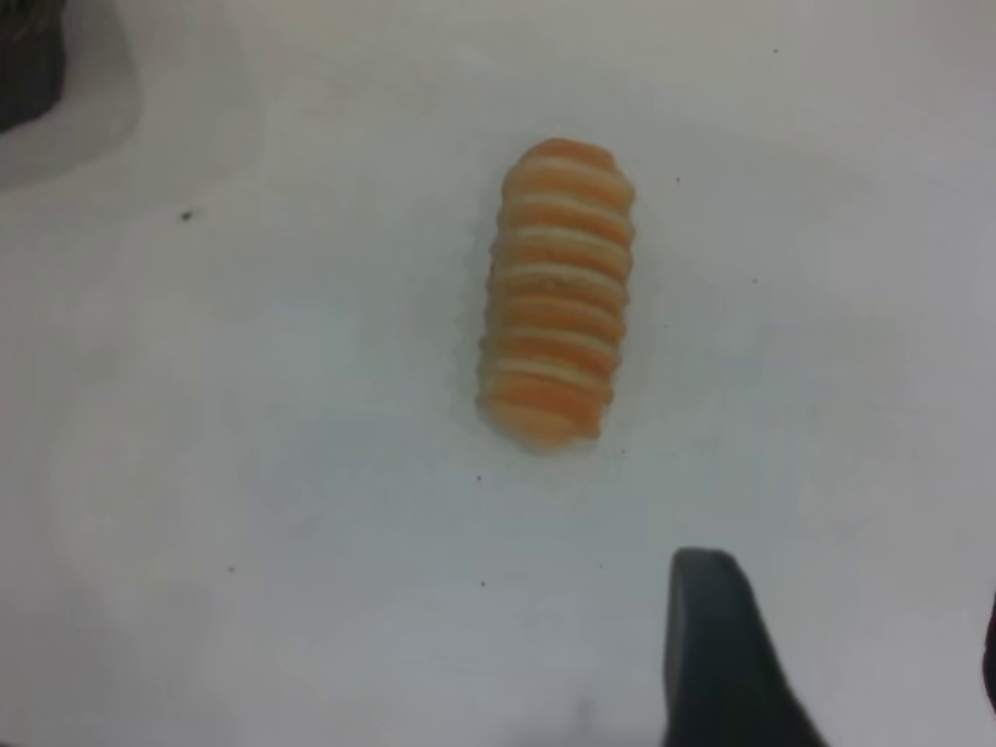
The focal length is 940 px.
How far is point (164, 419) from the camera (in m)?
0.42
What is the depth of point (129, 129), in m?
0.47
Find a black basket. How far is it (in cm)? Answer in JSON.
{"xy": [36, 84], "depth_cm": 45.1}
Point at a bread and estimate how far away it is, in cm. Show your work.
Location: (562, 265)
Edge pixels: (488, 286), (628, 300)
Size in the image = sqrt((628 - 488)^2 + (300 - 286)^2) = 141 px
Physical size: about 6.2 cm
Depth = focal length * physical size / size in the image = 940 * 6.2 / 141 = 41.3 cm
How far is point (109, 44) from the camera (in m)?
0.49
